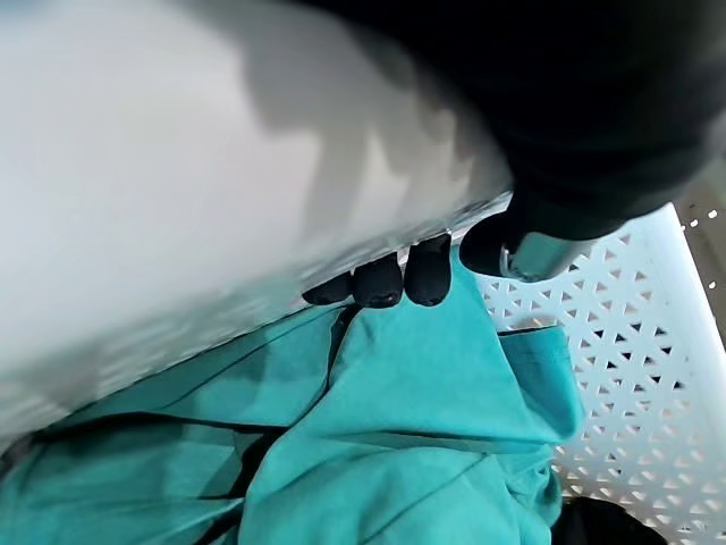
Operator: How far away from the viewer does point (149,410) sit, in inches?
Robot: From the viewpoint of this photo, point (149,410) is 5.3 inches away.
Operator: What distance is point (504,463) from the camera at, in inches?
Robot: Along the camera's viewing axis, point (504,463) is 6.9 inches out.
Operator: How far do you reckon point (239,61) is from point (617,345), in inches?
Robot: Point (239,61) and point (617,345) sit about 8.5 inches from each other.
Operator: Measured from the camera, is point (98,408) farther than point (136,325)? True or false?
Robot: True
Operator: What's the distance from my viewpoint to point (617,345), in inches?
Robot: The range from the camera to point (617,345) is 7.5 inches.
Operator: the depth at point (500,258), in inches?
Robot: Measured from the camera, point (500,258) is 3.8 inches away.
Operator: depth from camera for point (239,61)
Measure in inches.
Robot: Point (239,61) sits 1.6 inches from the camera.
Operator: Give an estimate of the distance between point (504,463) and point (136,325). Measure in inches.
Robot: The distance of point (504,463) from point (136,325) is about 7.0 inches.
